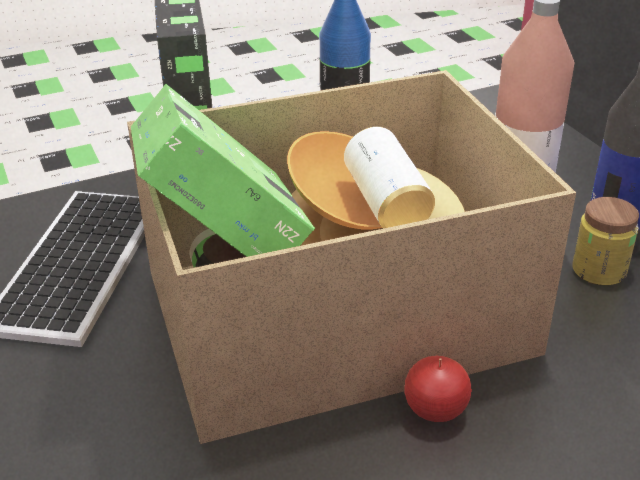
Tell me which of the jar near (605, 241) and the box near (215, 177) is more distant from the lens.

The jar

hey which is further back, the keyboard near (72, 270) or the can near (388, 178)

The keyboard

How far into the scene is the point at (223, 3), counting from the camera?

Roughly 3.38 m

